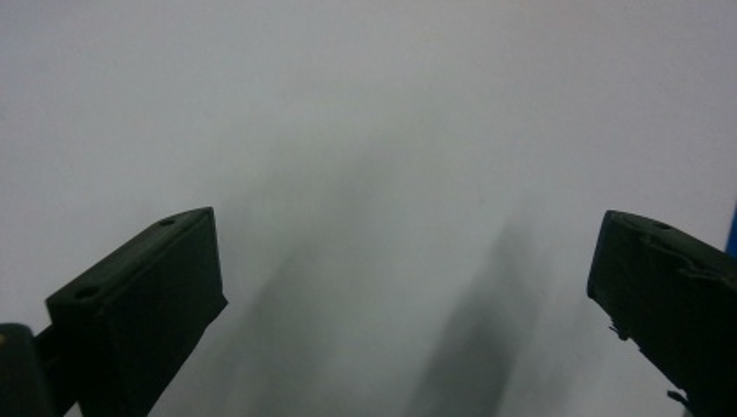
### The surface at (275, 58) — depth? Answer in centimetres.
15.3 cm.

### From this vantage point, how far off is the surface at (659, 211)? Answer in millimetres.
Depth: 140 mm.

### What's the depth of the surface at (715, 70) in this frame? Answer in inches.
It's roughly 6.9 in from the lens.

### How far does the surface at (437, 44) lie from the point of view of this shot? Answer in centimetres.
16.5 cm from the camera.

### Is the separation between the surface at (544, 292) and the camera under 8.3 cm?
No

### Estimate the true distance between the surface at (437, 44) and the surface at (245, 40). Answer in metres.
Around 0.081 m.

